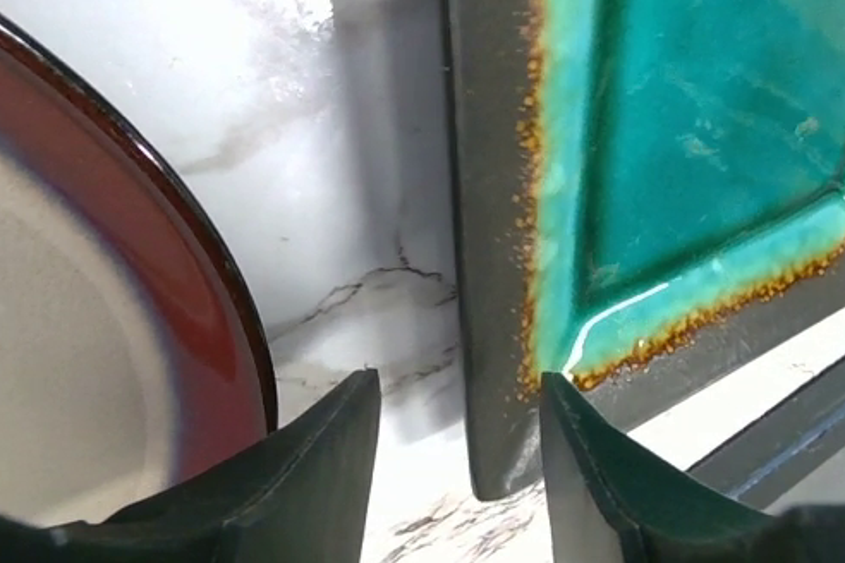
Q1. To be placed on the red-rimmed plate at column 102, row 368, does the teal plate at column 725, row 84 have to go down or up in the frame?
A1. Down

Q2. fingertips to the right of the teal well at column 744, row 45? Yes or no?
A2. No

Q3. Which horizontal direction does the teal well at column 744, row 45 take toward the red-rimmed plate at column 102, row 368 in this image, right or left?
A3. Left

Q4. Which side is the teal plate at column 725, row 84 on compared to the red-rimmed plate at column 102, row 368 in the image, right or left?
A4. Right

